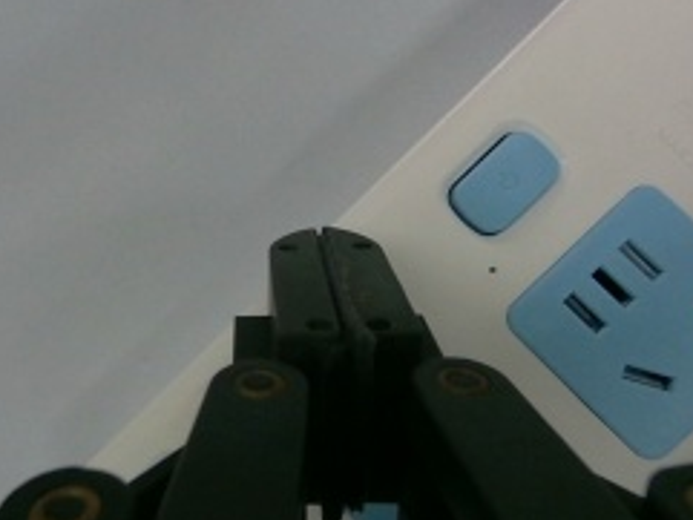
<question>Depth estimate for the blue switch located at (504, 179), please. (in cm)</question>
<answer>10.7 cm</answer>
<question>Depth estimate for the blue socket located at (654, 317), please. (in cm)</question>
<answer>10.3 cm</answer>
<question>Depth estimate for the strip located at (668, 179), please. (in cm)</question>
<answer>10.5 cm</answer>
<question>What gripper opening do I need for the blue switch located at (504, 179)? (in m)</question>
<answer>0.012 m</answer>
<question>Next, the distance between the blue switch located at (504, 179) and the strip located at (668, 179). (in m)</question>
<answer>0.027 m</answer>
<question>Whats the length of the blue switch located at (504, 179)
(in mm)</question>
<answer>19 mm</answer>
